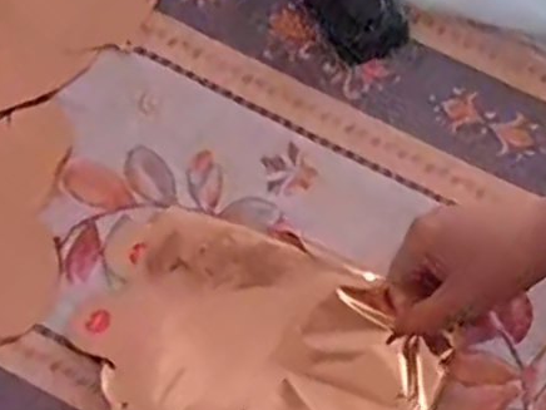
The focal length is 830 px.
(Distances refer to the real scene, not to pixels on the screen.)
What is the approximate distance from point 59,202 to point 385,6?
244 millimetres

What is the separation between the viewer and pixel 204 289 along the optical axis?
0.518 metres

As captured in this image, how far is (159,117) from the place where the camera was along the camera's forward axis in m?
0.562

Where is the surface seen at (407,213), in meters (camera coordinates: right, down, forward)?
(0.084, 0.005, 0.517)

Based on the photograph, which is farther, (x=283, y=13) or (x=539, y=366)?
(x=283, y=13)

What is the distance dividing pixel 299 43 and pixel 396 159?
102 mm

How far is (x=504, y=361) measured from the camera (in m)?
0.490

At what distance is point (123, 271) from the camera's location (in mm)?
533

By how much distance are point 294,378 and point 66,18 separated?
0.940 feet

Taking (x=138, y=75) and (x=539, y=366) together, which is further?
(x=138, y=75)

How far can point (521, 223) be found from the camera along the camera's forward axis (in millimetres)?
509

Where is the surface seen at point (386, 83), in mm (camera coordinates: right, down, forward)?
(75, -80, 548)

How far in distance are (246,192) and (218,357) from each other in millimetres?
109

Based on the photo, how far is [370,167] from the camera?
539 millimetres

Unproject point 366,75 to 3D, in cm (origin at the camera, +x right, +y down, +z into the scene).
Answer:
(6.2, -8.5, 55.1)

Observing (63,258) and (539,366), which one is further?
(63,258)

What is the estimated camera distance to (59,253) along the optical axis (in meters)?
0.544

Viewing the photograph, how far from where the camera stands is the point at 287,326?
1.641 ft

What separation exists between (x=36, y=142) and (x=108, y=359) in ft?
0.498

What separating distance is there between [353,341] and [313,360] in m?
0.026

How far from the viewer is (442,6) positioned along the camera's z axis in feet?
1.825
